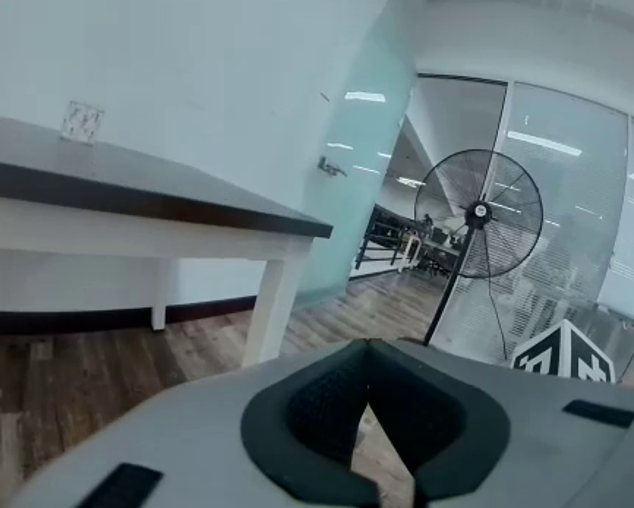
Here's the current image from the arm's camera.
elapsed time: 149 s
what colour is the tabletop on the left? the tabletop is a dark brown, almost black.
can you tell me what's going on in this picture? it's an office-like room with a wood-look floor, a dark-topped table with white legs, an open frosted glass door and a black standing fan, seen from behind a gripper.
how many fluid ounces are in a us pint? there are 16 us fluid ounces in a us pint.
Is the camera more than 50 cm away from the pedestal fan at (479, 214)? Yep.
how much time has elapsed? 149 seconds
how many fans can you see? just one
